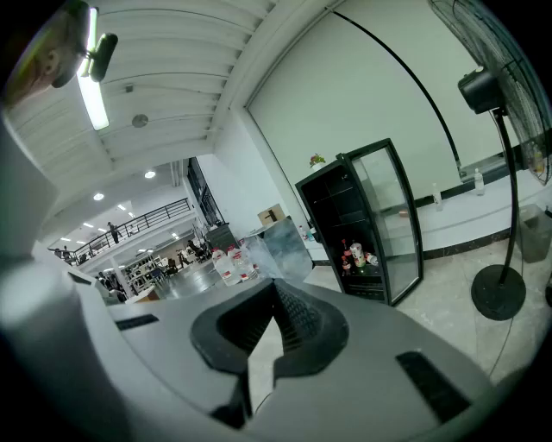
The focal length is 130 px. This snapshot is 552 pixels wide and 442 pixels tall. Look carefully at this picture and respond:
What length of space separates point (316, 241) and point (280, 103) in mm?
1768

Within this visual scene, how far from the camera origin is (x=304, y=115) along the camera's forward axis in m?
1.216

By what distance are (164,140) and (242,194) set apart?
1.773 m

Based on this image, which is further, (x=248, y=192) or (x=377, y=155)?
(x=248, y=192)

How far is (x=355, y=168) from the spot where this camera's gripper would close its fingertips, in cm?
68.9

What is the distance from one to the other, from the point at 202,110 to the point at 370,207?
2635 millimetres

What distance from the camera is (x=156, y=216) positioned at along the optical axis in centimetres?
532.5

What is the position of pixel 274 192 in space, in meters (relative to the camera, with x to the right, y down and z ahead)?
(-0.010, -0.340, 1.728)

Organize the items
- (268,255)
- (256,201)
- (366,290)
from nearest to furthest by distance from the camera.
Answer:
1. (366,290)
2. (268,255)
3. (256,201)

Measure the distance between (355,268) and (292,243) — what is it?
0.817 m

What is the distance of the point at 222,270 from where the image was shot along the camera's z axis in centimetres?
184.4

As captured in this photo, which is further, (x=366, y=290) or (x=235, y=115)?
(x=235, y=115)

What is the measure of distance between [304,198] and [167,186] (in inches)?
320.13

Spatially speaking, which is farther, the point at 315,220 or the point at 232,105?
the point at 232,105

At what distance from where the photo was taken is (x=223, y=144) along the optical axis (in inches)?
84.23

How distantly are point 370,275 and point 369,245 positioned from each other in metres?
0.281

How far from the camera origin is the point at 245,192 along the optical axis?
222.4 cm

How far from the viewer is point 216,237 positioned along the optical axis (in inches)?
96.02

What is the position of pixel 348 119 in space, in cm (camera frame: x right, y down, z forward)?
(67.9, -91.5, 95.7)

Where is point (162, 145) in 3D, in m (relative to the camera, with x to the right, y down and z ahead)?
(-2.044, -1.303, 1.738)

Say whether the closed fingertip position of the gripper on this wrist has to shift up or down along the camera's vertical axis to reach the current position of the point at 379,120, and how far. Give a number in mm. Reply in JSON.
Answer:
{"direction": "up", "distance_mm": 884}

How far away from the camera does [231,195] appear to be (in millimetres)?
2640

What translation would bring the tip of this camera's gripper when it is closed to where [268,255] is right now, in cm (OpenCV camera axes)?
(-6.9, 36.8, 131.2)

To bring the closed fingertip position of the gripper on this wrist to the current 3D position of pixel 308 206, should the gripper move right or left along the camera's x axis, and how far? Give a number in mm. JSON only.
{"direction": "right", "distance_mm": 235}

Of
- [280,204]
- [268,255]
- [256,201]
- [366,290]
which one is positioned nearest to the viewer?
[366,290]

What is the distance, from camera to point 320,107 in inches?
41.92

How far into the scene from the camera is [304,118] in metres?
1.237
